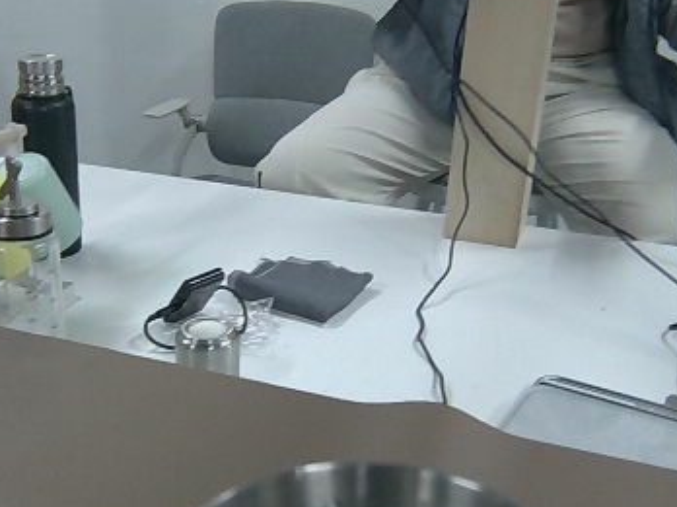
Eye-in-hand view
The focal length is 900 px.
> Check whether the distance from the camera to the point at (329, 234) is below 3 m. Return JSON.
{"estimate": true}
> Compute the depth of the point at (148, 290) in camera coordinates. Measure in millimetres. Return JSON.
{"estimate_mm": 967}
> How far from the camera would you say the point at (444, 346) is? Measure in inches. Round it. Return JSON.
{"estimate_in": 35}
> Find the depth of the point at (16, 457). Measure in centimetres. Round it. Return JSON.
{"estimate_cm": 51}
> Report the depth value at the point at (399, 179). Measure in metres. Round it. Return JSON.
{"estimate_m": 1.40}
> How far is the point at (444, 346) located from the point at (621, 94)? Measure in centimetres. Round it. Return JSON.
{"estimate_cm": 73}
